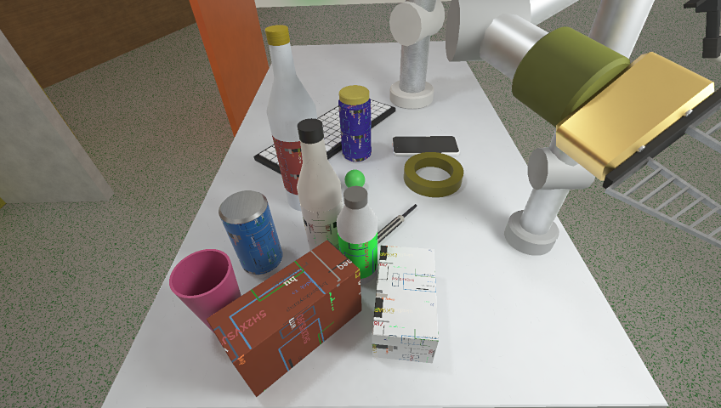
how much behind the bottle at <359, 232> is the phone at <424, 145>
32.3cm
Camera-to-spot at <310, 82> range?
103.6cm
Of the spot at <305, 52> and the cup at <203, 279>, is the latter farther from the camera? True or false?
false
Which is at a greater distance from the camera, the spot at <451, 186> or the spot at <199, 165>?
the spot at <199, 165>
